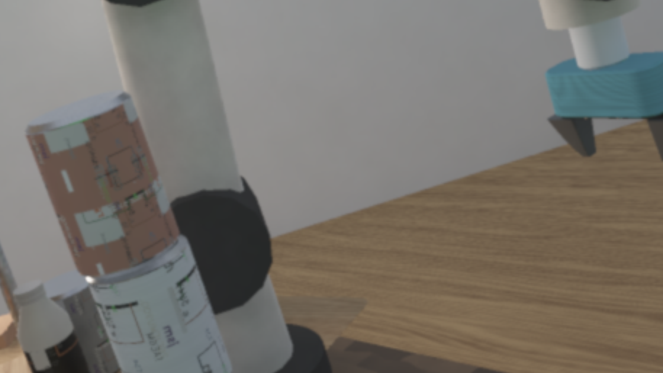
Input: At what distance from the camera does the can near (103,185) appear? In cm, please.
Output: 51.8 cm
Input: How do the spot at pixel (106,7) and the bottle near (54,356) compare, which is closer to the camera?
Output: The spot at pixel (106,7)
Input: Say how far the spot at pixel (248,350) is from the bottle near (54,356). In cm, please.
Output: 21.5 cm
